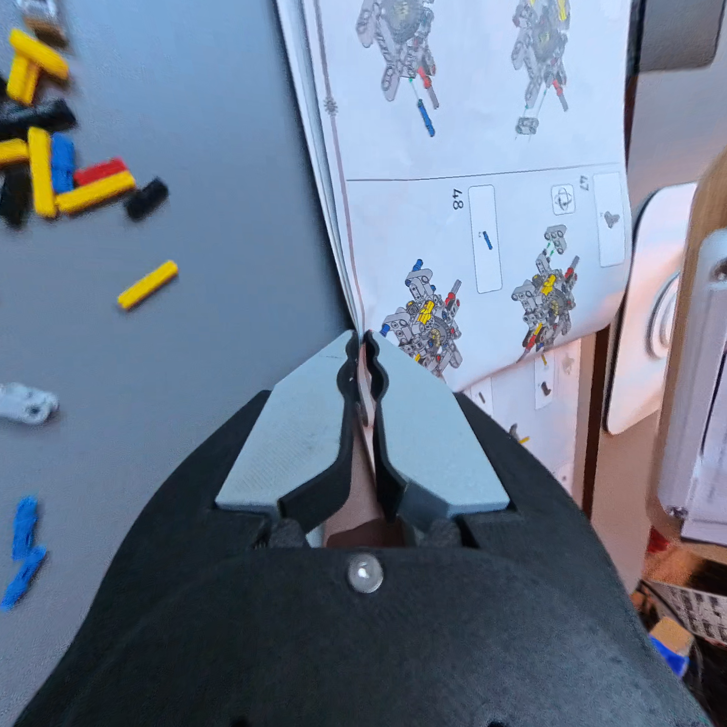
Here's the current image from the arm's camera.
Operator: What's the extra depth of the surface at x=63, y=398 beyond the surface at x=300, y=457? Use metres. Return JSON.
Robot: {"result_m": 0.040}
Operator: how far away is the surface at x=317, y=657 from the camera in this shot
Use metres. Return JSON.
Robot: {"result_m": 0.041}
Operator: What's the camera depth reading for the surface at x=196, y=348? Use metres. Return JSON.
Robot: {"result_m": 0.130}
